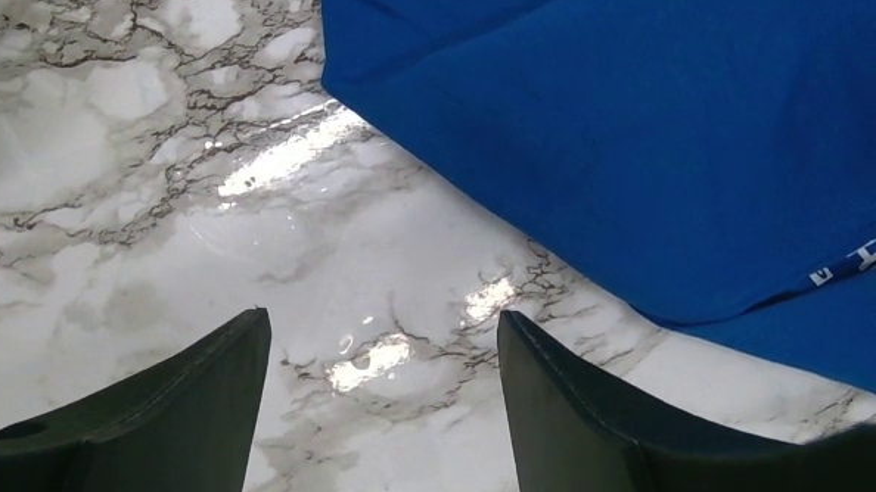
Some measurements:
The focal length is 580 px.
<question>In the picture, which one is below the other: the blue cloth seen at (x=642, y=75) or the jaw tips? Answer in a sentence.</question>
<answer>The jaw tips appear below the blue cloth seen at (x=642, y=75) in the picture.</answer>
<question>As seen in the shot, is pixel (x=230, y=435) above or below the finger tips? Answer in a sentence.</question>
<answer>In the shot, pixel (x=230, y=435) is below the finger tips.</answer>
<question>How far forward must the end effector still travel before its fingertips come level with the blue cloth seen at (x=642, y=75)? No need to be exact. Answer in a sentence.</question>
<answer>The forward offset of the blue cloth seen at (x=642, y=75) from the gripper's fingertips along the gripper's axis is 11 cm.</answer>
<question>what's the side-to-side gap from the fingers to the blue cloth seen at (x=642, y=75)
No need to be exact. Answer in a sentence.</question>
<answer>The lateral offset of the blue cloth seen at (x=642, y=75) from the gripper fingertips is 9 cm right.</answer>
